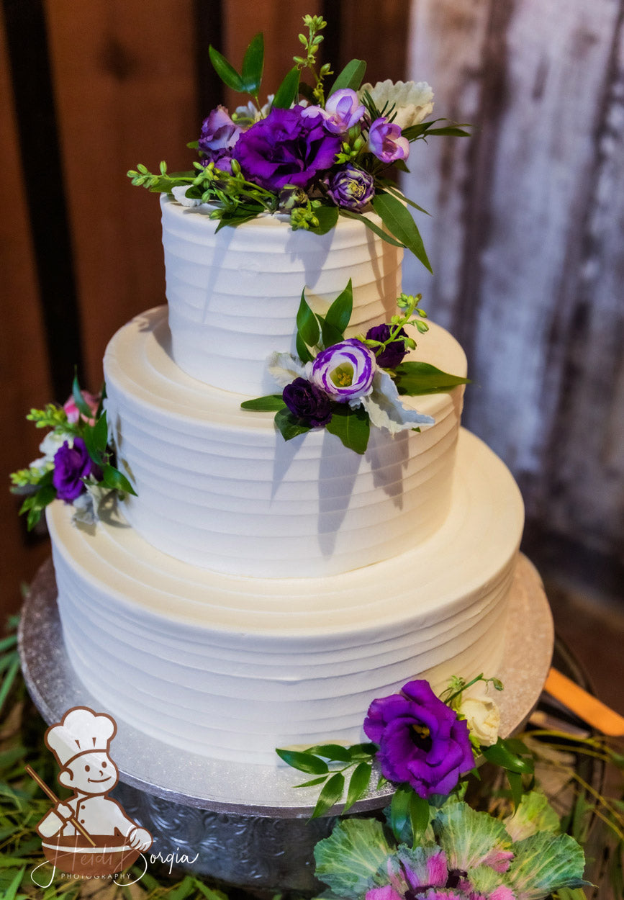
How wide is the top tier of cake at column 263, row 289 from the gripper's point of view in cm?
roughly 14.8 centimeters
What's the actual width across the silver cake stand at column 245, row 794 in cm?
roughly 31.2 centimeters
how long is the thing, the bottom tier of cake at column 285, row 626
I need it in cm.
roughly 28.2 centimeters
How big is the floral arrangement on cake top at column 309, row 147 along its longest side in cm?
roughly 21.3 centimeters
